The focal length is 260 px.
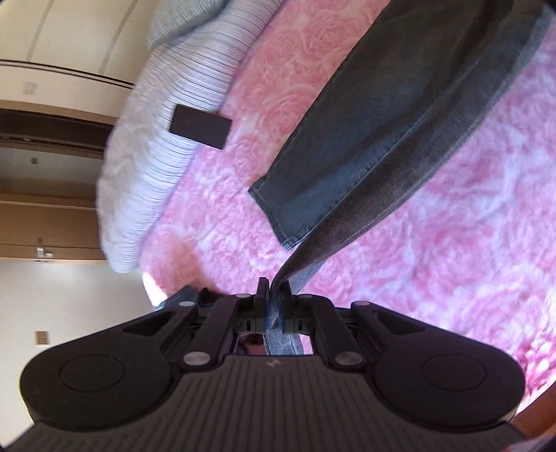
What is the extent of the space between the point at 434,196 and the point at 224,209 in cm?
41.0

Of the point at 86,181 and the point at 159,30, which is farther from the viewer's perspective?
the point at 86,181

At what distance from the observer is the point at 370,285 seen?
0.328 meters

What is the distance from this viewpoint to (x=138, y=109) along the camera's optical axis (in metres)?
0.703

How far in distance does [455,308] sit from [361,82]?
346 mm

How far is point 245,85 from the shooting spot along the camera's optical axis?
0.523 meters

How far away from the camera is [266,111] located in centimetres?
47.4

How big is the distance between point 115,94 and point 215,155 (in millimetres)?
1393

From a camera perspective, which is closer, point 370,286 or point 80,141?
point 370,286

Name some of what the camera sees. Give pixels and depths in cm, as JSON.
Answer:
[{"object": "black phone", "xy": [201, 126], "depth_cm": 55.3}, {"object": "pink rose blanket", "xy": [452, 264], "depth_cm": 25.2}, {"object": "striped white duvet", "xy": [167, 115], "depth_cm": 55.7}]

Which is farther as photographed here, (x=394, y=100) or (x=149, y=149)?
(x=149, y=149)

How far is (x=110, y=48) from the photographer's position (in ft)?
3.439

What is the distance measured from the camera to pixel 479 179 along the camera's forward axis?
9.05 inches

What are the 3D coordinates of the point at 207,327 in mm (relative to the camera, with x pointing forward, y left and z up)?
(78, 23, -32)

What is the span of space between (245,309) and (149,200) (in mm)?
660

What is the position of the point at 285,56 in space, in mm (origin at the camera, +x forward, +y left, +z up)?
(444, -19, 359)

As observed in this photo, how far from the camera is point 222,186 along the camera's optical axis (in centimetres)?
55.3

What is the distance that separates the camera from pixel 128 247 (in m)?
0.759
